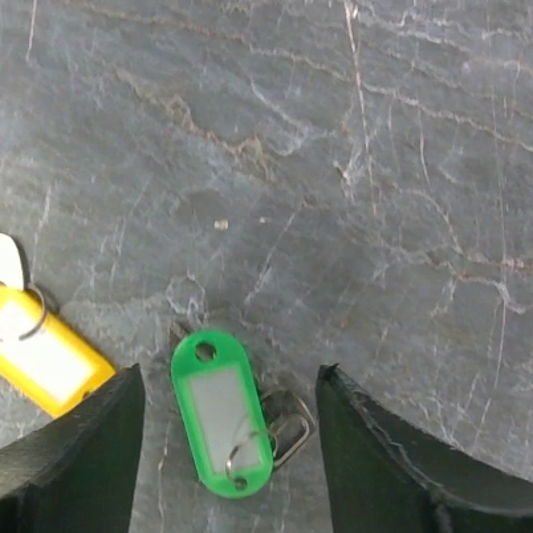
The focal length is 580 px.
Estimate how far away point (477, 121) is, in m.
0.163
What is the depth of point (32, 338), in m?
0.156
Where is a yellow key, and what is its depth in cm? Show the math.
Location: (17, 338)
Edge pixels: (4, 377), (57, 319)
Span in the image = sqrt((57 - 4)**2 + (377 - 319)**2) = 79 px
True span ~ 2.1 cm
Depth = focal length * true span / span in the image = 580 * 2.1 / 79 = 15.4 cm
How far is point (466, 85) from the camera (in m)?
0.162
